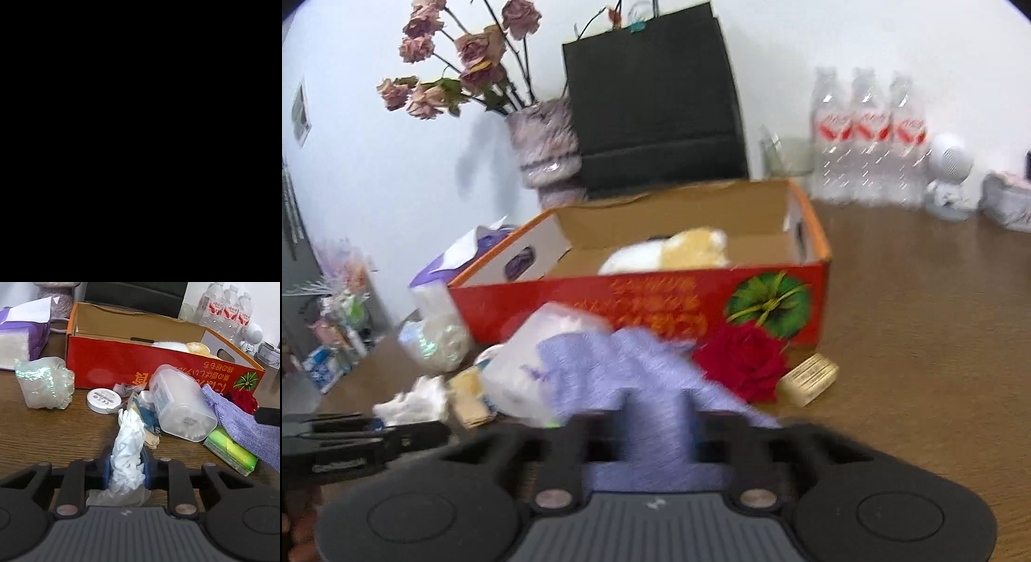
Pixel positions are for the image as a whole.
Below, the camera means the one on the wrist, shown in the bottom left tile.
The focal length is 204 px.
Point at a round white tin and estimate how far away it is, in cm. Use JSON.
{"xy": [103, 400], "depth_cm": 23.7}
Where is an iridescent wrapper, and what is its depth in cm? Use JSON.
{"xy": [45, 385], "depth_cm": 18.4}
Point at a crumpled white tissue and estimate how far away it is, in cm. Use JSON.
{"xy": [128, 449], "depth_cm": 12.9}
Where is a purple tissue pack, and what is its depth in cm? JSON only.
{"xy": [6, 340], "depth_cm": 22.8}
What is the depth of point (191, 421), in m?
0.203
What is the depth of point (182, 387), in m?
0.218
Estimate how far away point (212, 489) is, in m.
0.075
